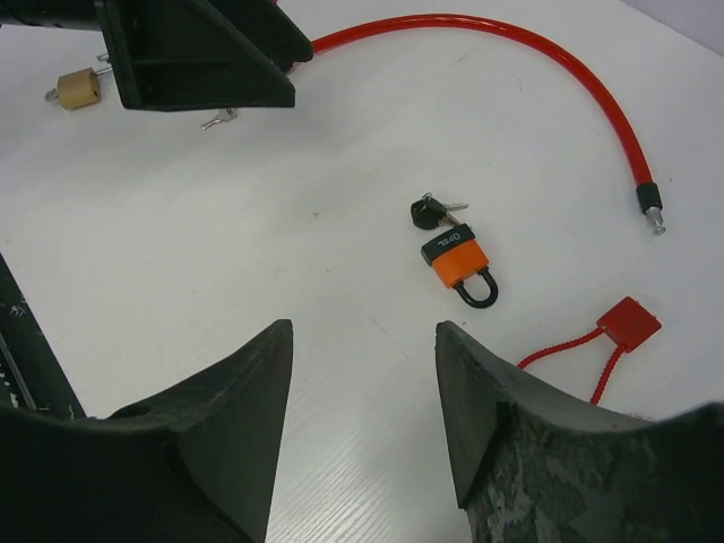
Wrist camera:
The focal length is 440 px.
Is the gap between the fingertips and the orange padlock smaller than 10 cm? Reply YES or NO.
NO
